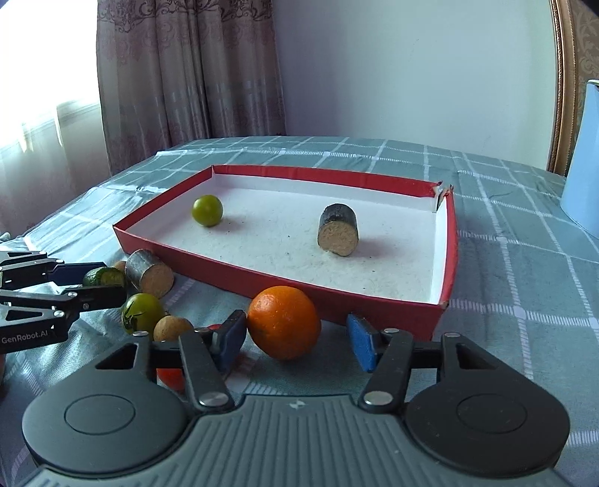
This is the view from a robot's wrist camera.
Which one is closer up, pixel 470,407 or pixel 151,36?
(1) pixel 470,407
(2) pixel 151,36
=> 1
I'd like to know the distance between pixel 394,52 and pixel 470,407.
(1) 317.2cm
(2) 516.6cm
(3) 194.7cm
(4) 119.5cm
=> 4
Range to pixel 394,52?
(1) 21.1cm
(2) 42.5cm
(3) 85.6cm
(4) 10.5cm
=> 3
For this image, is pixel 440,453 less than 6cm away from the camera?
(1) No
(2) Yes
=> 2
